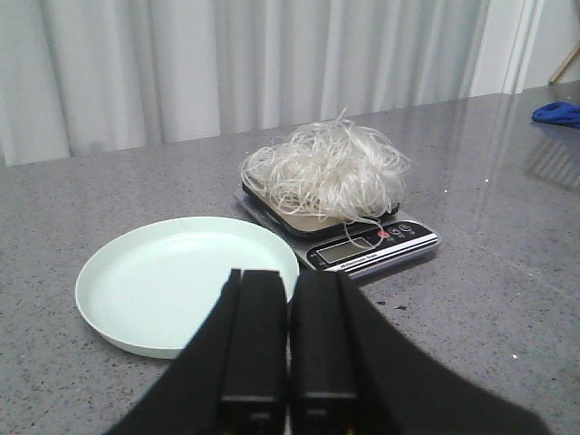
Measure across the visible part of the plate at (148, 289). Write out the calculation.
Real size ≈ 17.9 cm
Edges: (90, 325), (273, 234)
Size in the image = sqrt((273 - 90)^2 + (325 - 234)^2) = 204 px
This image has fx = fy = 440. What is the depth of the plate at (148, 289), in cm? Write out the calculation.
Depth = focal length * real size / size in the image = 440 * 17.9 / 204 = 38.6 cm
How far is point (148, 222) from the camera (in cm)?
49.6
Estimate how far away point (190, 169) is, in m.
0.639
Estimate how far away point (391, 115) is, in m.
0.930
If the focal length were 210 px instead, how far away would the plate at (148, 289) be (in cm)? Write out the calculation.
Depth = focal length * real size / size in the image = 210 * 17.9 / 204 = 18.4 cm
